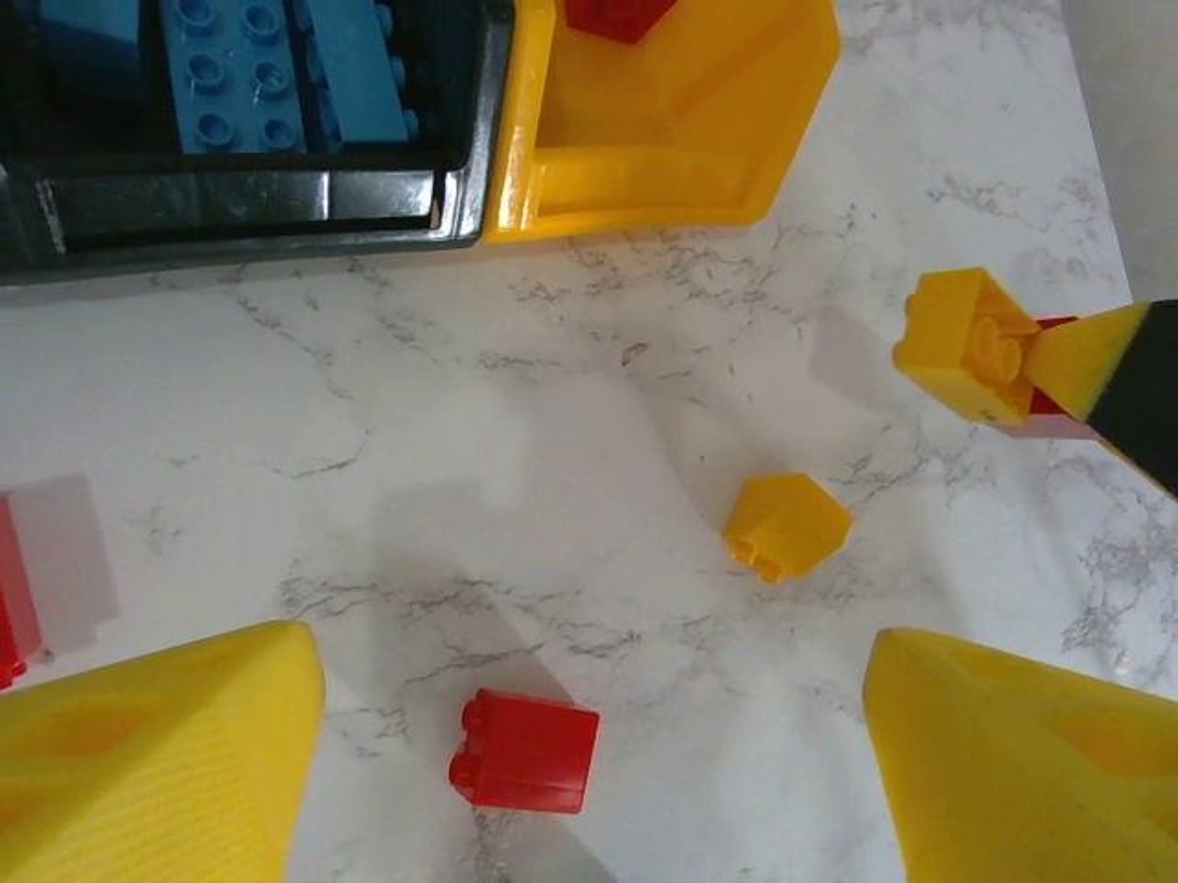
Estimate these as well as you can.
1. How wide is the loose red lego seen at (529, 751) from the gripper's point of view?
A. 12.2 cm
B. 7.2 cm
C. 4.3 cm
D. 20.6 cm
C. 4.3 cm
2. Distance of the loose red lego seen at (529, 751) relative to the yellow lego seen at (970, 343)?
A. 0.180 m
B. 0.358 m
A. 0.180 m
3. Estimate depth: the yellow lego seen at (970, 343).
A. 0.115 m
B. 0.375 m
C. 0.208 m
C. 0.208 m
